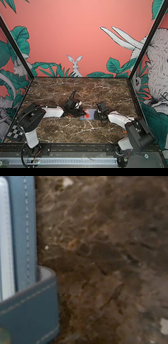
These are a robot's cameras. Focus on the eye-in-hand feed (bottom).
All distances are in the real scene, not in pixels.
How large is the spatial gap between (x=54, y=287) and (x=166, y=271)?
0.04 metres

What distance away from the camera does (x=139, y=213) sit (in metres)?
0.09

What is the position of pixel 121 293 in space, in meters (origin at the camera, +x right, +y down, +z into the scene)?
(0.013, 0.013, 0.096)

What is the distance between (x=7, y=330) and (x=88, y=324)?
1.89 inches

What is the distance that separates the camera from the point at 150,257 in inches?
3.66

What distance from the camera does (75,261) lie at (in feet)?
0.30

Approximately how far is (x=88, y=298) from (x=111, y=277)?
1.3 cm

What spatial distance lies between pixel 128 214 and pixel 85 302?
1.53 inches

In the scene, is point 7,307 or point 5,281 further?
point 5,281

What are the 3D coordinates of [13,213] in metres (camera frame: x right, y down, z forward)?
(-0.029, -0.018, 0.080)

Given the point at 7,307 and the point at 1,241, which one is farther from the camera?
the point at 1,241

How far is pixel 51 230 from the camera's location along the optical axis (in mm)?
89

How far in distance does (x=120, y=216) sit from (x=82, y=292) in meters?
0.03

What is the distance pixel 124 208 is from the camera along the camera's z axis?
8.8 cm

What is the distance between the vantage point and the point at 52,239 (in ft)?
0.29

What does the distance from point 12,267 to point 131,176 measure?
59 millimetres

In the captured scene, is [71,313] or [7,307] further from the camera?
[71,313]

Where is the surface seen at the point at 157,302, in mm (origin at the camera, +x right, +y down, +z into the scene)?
(26, 15, 97)

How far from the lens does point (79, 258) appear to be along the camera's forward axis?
0.302ft

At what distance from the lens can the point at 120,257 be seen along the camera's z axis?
0.304 feet

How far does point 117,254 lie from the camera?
0.303ft
